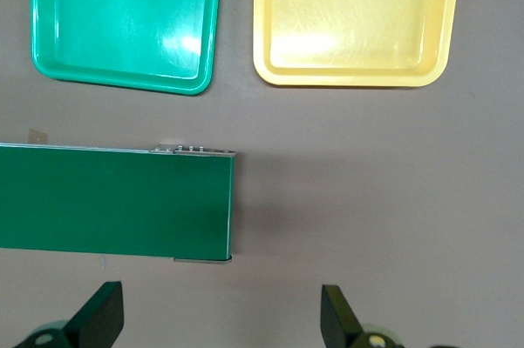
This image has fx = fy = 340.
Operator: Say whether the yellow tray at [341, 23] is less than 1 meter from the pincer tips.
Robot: Yes
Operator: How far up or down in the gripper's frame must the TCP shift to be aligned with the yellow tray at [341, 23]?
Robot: 9.0 inches up
